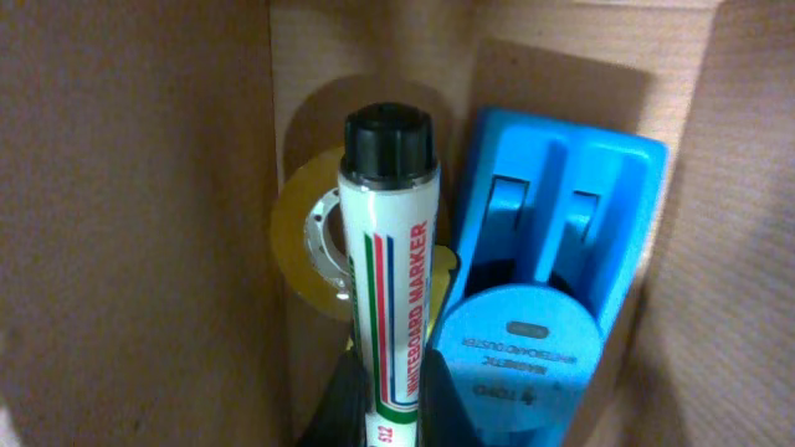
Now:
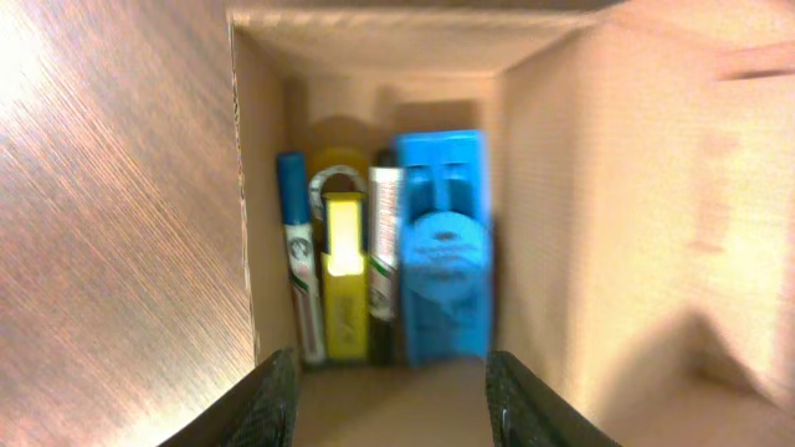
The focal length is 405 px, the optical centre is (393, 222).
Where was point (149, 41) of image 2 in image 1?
out of view
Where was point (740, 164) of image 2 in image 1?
out of view
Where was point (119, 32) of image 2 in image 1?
out of view
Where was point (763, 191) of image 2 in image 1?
out of view
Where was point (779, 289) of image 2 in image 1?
out of view
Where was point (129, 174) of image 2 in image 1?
out of view
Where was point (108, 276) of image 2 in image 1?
out of view
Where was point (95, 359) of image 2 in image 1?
out of view
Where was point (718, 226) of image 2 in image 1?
out of view
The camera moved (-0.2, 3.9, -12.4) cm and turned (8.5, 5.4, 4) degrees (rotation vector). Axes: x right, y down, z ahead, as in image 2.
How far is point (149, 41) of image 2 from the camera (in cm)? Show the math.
Same point in image 1: out of view, so can't triangulate
Depth ~ 23.6 cm
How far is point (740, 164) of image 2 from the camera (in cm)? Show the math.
Same point in image 1: out of view, so can't triangulate
Depth ~ 23.5 cm
